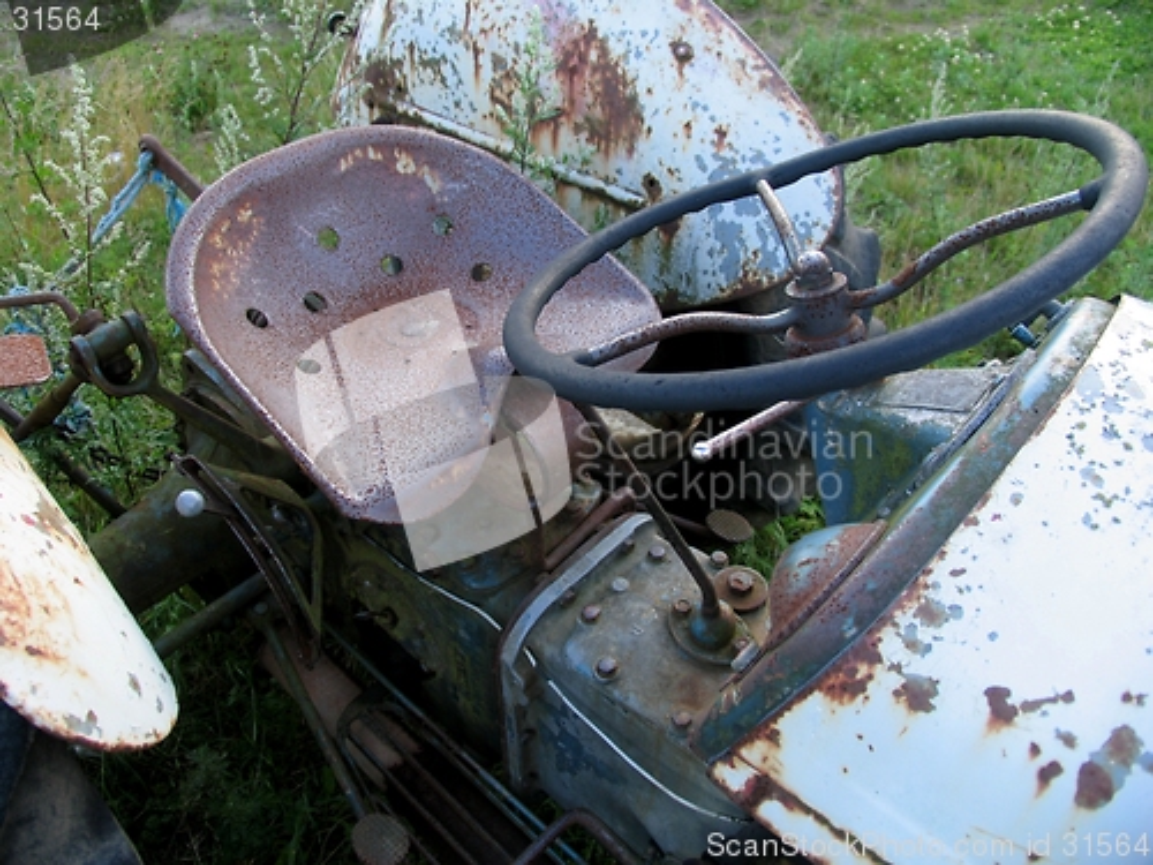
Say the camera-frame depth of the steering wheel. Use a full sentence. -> The steering wheel appears at a camera distance of 102.4 centimeters.
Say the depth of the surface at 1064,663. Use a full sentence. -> The surface at 1064,663 appears at a camera distance of 101.1 centimeters.
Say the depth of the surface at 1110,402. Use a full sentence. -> The surface at 1110,402 appears at a camera distance of 107.3 centimeters.
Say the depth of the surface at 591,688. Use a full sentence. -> The surface at 591,688 appears at a camera distance of 129.5 centimeters.
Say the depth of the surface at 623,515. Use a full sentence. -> The surface at 623,515 appears at a camera distance of 142.4 centimeters.
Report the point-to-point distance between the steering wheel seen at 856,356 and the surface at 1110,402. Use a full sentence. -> In the real scene, the steering wheel seen at 856,356 and the surface at 1110,402 are separated by 18.4 centimeters, point to point.
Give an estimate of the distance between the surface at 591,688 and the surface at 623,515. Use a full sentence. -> The estimated distance from the surface at 623,515 to the surface at 591,688 is 18.5 centimeters.
